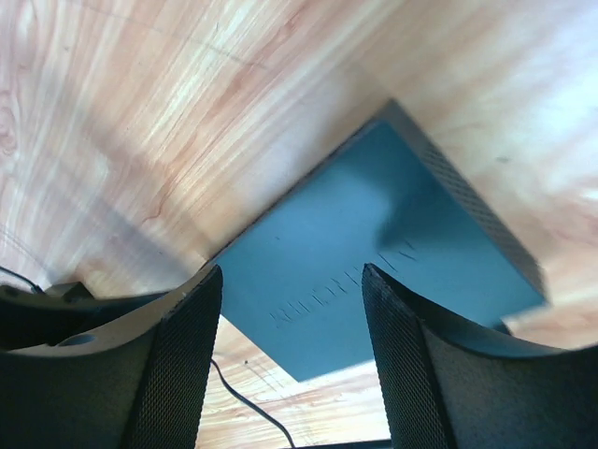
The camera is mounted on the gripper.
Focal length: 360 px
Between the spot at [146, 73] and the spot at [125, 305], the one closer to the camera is the spot at [146, 73].
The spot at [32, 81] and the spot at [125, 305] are 0.15 m apart.
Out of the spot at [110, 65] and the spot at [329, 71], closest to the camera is the spot at [329, 71].
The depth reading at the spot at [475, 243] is 0.14 m.
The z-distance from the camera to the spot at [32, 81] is 0.21 m.
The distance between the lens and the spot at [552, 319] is 0.17 m.
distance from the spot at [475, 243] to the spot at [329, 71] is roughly 0.09 m
